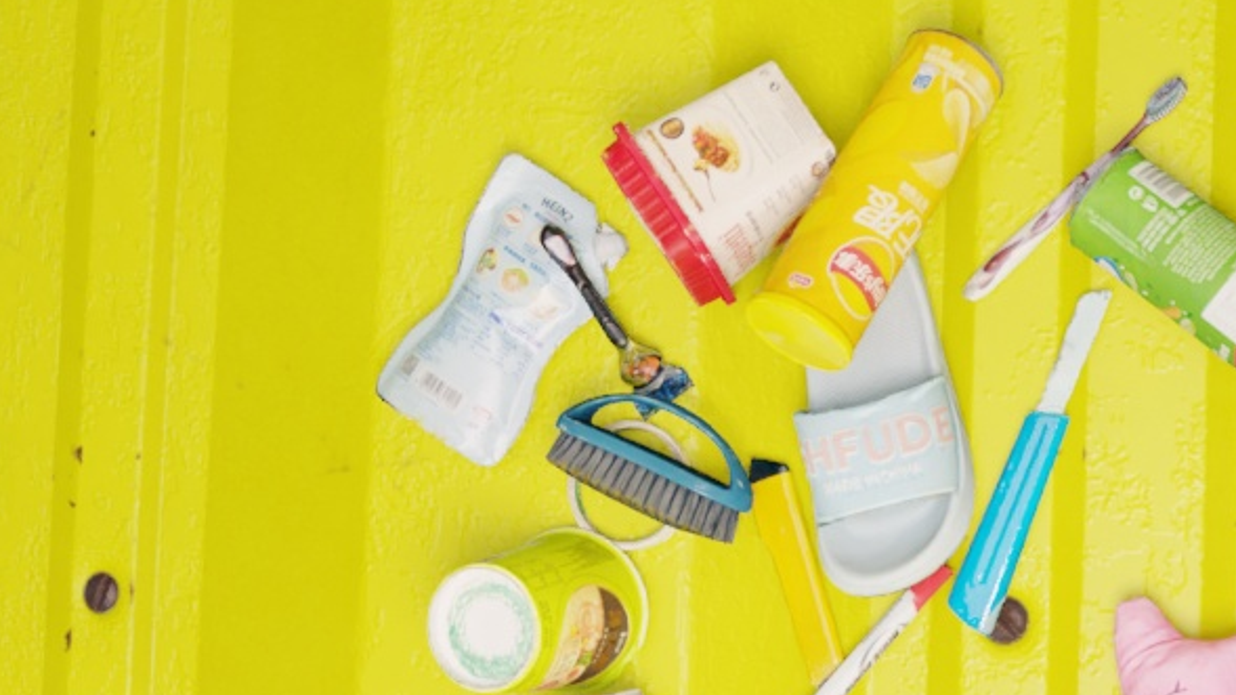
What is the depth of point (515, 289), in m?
1.278
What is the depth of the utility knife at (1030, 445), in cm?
119.3
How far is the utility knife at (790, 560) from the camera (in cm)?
123.7
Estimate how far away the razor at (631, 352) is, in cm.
126.3
